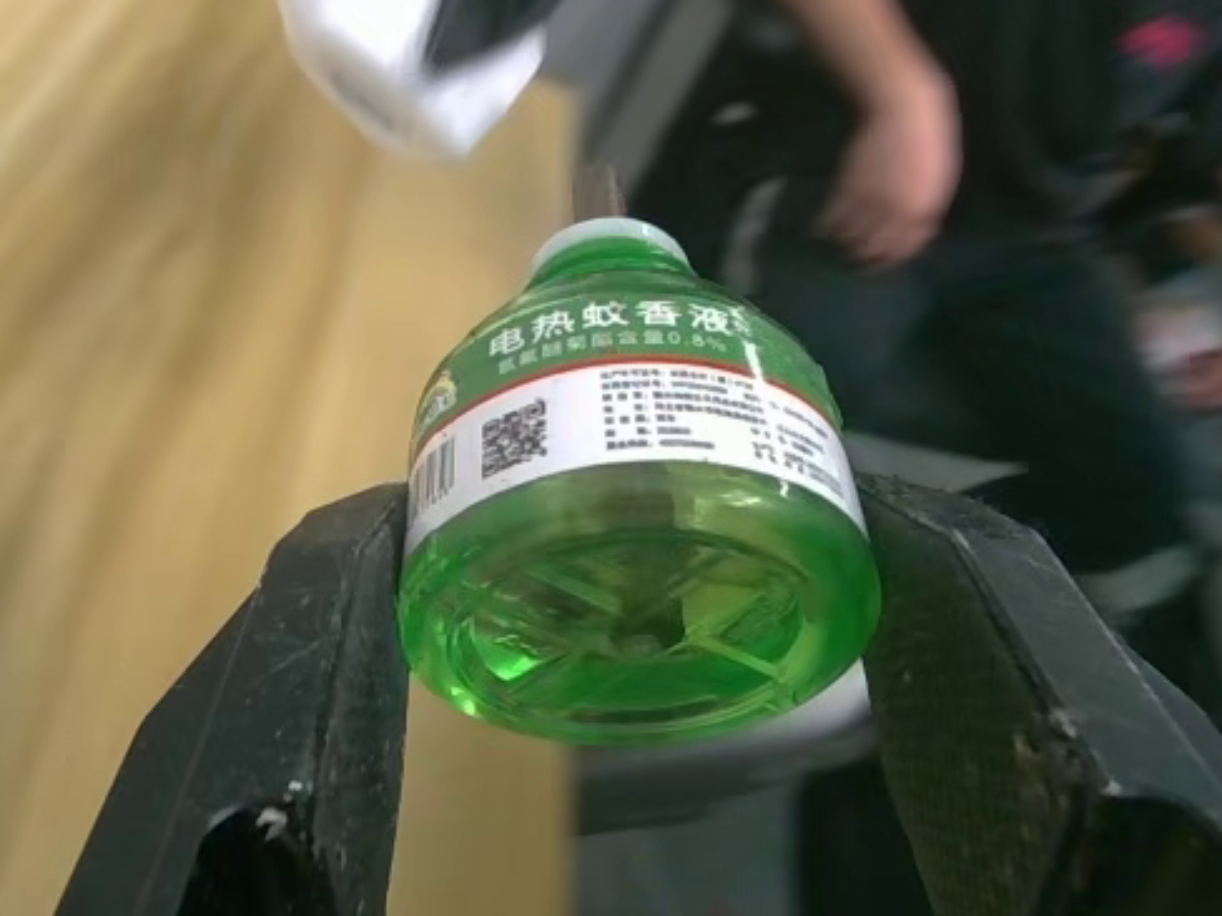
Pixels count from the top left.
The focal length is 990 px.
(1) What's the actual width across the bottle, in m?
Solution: 0.040
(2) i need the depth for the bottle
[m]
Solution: 0.076
